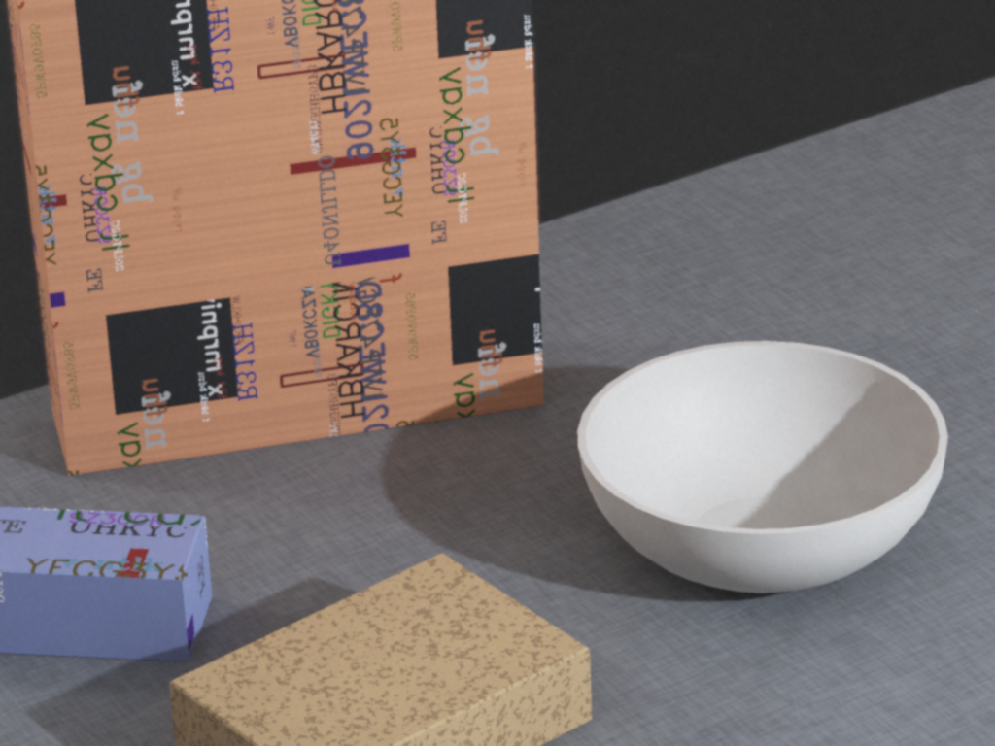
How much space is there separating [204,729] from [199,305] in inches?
8.70

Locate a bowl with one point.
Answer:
[762,461]

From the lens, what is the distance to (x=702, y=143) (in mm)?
3179

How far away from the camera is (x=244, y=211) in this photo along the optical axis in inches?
57.18

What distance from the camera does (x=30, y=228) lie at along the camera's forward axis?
3087mm

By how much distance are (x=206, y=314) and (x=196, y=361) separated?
0.84 inches

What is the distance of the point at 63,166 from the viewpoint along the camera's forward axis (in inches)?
56.12

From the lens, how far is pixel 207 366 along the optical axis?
1483mm

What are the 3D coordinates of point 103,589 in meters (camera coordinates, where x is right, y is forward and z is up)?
(-0.143, 1.367, -0.078)

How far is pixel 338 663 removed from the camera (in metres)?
1.320

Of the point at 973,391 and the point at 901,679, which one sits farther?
the point at 973,391

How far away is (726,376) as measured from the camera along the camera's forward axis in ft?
4.823

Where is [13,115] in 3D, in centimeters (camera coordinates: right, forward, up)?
(-41.9, 326.8, 22.3)

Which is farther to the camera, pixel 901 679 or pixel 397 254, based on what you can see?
pixel 397 254

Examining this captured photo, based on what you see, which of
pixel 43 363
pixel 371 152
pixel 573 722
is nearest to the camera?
pixel 573 722

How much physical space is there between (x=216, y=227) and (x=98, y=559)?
0.500ft

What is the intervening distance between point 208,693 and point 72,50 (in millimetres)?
256

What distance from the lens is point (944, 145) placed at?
171.4cm
